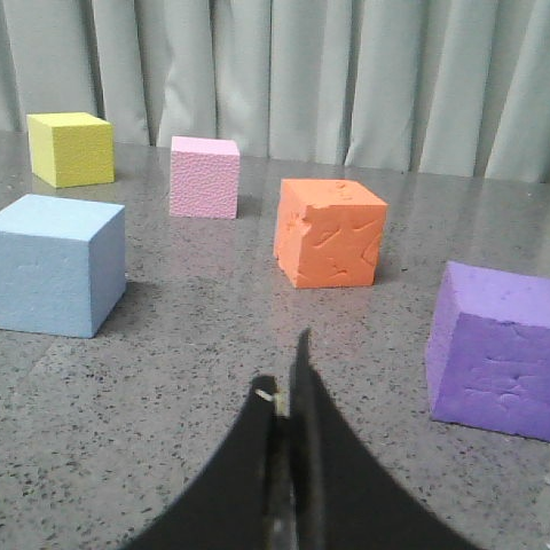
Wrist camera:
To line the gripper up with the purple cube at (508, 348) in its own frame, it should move 4 in right and 2 in down.
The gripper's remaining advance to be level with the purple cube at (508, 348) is 5 in.
